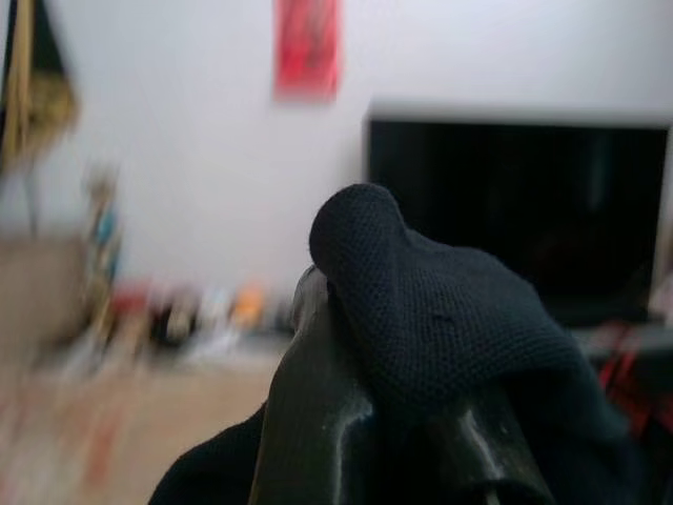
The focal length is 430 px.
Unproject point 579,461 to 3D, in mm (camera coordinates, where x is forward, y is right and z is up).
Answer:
(74, 42, -37)

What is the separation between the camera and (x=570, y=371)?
2.52 inches

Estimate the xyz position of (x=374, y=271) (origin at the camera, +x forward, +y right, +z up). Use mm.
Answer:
(63, 5, -3)

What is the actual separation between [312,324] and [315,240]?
15mm

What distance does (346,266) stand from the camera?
65mm

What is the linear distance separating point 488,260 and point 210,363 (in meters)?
0.890

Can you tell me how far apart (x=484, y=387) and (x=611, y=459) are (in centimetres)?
4.0

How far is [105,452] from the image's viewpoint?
512mm

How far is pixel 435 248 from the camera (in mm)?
80

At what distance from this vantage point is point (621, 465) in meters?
0.076

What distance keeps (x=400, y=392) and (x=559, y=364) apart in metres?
0.026

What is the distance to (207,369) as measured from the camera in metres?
0.792

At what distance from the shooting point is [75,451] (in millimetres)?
515

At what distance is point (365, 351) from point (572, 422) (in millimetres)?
41

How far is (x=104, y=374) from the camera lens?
0.788 metres

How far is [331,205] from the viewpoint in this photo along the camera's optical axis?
0.246 feet

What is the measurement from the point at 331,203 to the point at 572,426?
56 millimetres

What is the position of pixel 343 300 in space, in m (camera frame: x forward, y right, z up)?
(0.064, 0.001, -0.007)
